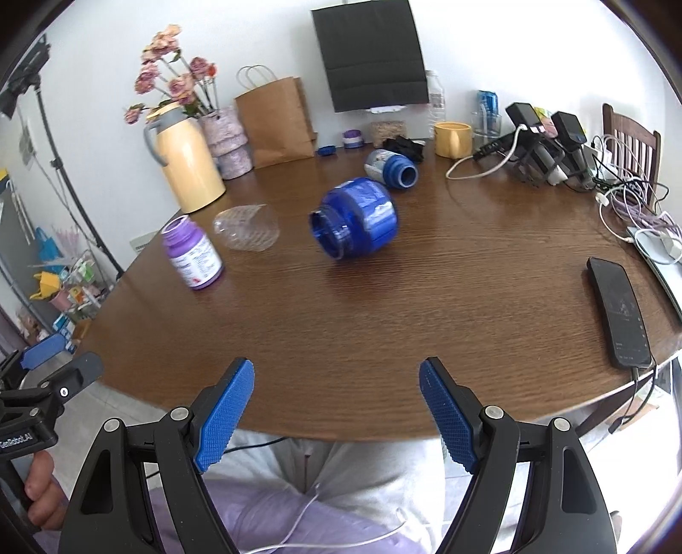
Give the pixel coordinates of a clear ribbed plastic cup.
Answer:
(248, 227)

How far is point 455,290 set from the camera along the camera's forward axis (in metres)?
0.25

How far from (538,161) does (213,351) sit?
0.65m

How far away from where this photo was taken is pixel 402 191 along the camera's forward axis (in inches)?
16.97

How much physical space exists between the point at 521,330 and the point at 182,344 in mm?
373

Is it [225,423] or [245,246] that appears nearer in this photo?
[225,423]

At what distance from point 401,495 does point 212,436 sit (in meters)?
0.25

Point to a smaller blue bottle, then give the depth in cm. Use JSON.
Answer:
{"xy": [390, 168], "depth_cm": 39.7}

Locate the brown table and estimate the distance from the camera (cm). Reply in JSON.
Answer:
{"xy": [384, 324], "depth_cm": 24.5}

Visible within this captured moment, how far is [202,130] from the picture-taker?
24.06 inches

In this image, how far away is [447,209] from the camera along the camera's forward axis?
364 mm

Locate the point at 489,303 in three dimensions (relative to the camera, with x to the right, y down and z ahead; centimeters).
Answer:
(15.0, 1.5, 23.2)

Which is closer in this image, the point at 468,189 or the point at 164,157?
the point at 468,189

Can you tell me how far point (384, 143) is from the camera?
0.62 meters

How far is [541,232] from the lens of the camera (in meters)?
0.29

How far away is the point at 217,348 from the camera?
0.26 m

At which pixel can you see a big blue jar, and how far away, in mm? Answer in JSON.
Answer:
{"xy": [356, 223], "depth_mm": 267}

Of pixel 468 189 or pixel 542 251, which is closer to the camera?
pixel 542 251

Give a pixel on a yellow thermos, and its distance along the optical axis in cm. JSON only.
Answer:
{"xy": [186, 163], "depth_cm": 52.4}

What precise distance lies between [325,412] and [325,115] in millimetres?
781

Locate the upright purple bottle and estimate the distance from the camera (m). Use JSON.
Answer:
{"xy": [194, 258], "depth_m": 0.314}

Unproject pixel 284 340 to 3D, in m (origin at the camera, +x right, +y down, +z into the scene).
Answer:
(-0.054, 0.052, 0.255)

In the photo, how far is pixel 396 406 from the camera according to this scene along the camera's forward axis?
0.19 metres
